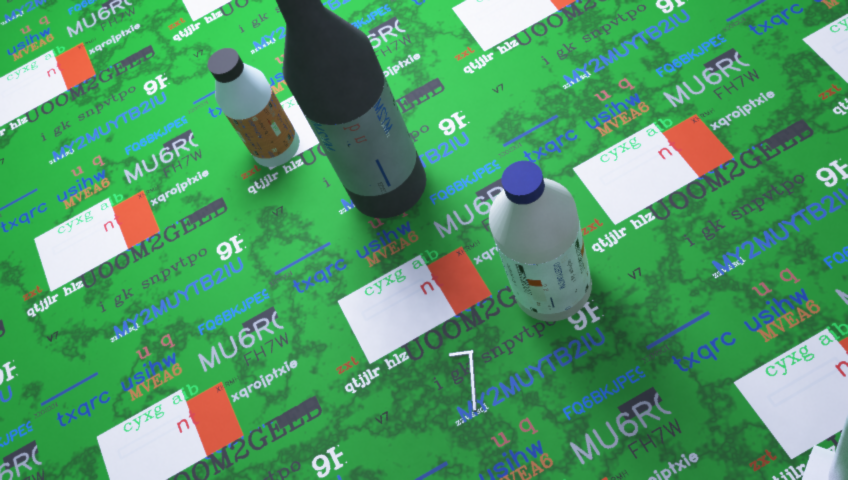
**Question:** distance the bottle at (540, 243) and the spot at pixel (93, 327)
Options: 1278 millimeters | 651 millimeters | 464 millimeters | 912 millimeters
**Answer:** 464 millimeters

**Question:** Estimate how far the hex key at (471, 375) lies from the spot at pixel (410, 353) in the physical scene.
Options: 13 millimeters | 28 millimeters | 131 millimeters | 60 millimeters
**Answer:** 60 millimeters

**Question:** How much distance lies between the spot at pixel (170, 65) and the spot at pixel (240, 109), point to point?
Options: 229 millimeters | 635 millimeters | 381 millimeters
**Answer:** 229 millimeters

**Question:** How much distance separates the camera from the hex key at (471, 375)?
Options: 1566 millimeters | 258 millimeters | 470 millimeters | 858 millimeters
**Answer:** 858 millimeters

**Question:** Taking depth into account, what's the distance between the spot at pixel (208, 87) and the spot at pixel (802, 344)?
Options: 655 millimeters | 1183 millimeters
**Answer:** 655 millimeters

